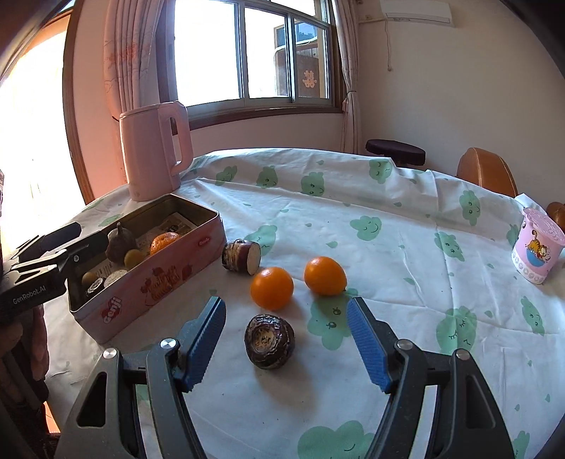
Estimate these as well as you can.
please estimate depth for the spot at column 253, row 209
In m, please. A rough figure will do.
around 0.33 meters
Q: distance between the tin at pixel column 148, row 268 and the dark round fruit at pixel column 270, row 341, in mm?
around 131 millimeters
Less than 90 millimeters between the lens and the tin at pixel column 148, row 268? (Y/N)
N
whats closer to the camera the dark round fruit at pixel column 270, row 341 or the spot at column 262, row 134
the dark round fruit at pixel column 270, row 341
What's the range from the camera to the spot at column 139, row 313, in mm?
around 172 millimeters
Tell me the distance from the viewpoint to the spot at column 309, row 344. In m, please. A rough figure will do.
around 0.15 meters
